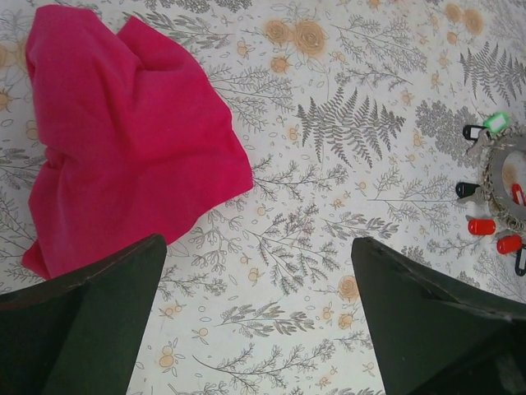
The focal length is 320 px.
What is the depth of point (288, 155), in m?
0.361
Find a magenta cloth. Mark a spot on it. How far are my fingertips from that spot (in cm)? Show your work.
Where the fingertips would meet: pixel (256, 241), depth ≈ 14.9 cm
Magenta cloth: pixel (145, 152), depth ≈ 27.2 cm
Ahead = object depth - fingertip depth = 27.2 - 14.9 = 12.3 cm
Right of the fingertips ≈ -9.8 cm
Down from the fingertips ≈ -6.0 cm
Distance = √(ahead² + right² + down²) = √(12.3² + (-9.8)² + (-6.0)²) = 16.8 cm
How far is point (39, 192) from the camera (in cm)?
24.0
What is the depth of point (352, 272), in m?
0.379
